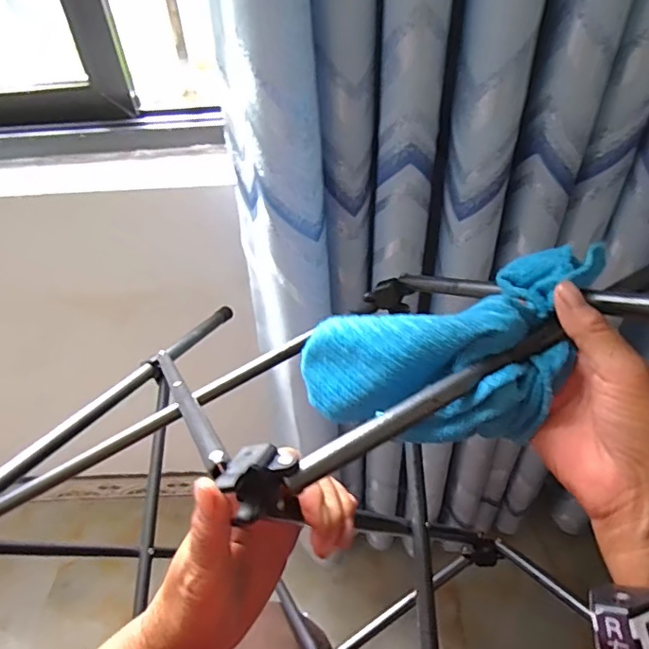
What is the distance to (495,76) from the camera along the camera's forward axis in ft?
1.502

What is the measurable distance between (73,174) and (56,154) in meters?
0.074

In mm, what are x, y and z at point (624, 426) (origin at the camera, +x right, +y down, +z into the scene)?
(144, 49, 262)

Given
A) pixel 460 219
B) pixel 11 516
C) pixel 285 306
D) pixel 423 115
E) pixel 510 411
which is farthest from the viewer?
pixel 11 516

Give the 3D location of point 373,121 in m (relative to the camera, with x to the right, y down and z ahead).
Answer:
(0.047, -0.194, 0.522)

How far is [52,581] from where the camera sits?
3.806 feet

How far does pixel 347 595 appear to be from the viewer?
1.083m

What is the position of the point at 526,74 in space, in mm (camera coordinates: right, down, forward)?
(173, -214, 467)

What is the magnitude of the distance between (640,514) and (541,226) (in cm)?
37.5

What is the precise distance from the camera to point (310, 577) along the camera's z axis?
1076 millimetres

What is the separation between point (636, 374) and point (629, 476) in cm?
4.9

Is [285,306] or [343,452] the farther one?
[285,306]

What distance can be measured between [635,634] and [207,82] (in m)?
0.922

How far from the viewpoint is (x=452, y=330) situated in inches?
12.16

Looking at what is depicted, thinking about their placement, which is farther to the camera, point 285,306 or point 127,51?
point 127,51

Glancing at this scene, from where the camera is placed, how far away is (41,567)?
45.51 inches

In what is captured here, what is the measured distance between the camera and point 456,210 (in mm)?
557

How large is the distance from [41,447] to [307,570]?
0.719m

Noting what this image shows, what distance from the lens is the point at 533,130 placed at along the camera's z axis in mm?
512

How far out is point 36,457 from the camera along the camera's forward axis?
50.0cm

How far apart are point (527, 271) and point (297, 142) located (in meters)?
0.243

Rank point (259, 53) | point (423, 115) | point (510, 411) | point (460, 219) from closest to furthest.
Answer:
point (510, 411) → point (259, 53) → point (423, 115) → point (460, 219)

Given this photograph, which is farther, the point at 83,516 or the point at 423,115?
the point at 83,516
